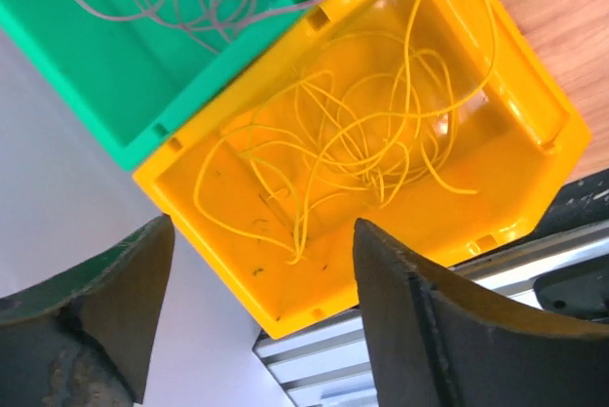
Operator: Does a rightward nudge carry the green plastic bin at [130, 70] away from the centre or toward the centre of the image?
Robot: Toward the centre
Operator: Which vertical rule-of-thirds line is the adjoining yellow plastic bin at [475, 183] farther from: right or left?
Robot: Left
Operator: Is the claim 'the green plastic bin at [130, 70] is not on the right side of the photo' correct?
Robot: Yes
